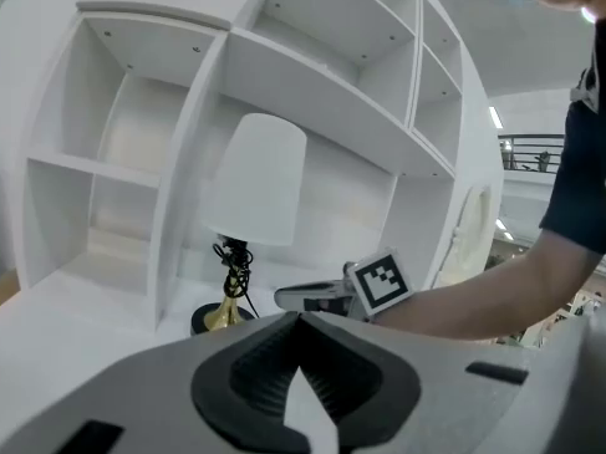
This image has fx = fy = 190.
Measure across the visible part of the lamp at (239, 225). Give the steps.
Physical size ~ 12.4 cm
Endpoints: (202, 220), (292, 233)
Size in pixels = sqrt((292 - 202)**2 + (233 - 220)**2) = 91 px
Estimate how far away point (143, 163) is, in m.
0.377
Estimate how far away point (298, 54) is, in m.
0.244
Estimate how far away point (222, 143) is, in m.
0.451
